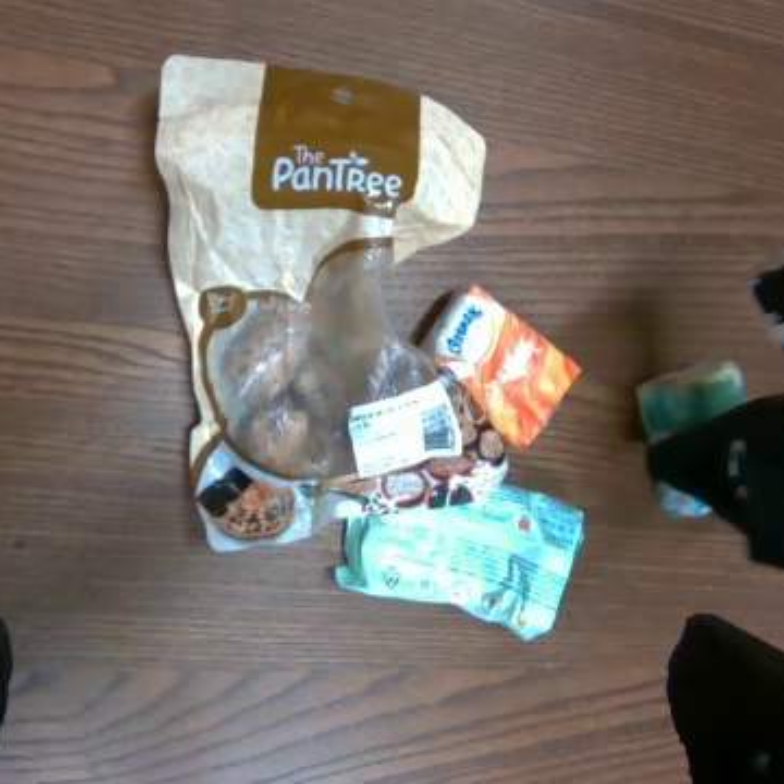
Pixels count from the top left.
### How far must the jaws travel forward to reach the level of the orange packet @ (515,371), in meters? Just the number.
0.249

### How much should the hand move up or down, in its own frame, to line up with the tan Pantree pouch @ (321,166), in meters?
0.029 up

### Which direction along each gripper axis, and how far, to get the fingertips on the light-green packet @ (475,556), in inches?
2.8 right; 5.9 down; 8.1 forward

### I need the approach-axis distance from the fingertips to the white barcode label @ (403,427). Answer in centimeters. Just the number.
20.0

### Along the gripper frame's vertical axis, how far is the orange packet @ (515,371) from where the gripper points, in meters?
0.072 down

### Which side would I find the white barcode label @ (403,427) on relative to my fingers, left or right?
right

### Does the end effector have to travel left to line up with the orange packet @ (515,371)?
No.

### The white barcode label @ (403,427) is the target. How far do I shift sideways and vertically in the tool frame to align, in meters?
0.032 right; 0.077 down

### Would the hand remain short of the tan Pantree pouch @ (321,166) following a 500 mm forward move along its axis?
No.

